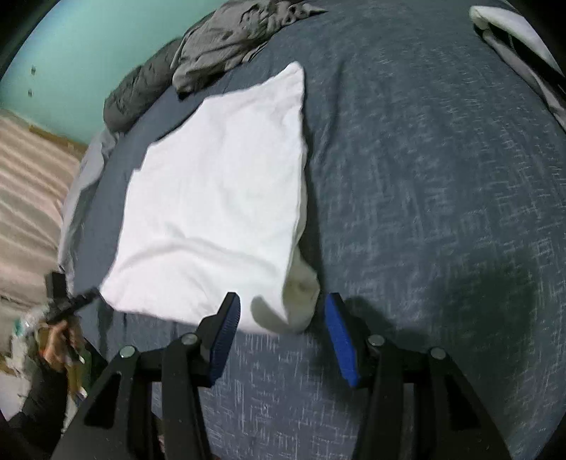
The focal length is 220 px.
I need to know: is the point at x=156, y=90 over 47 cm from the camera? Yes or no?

Yes.

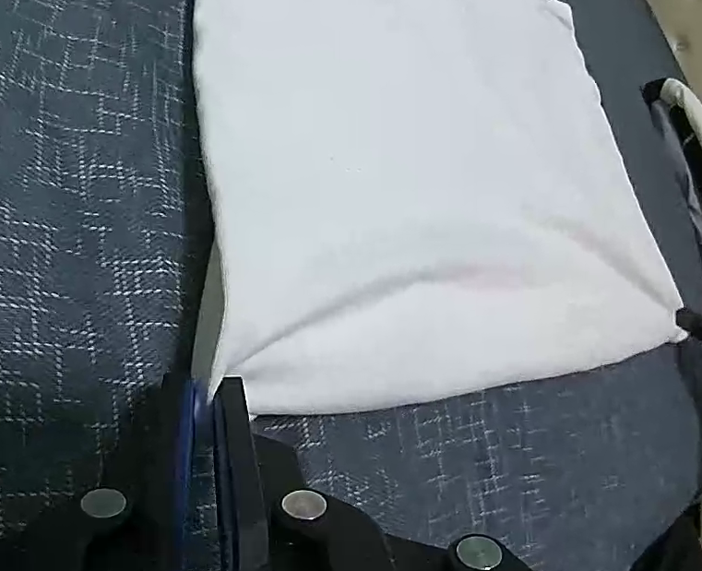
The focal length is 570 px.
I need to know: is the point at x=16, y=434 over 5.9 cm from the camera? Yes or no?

Yes.

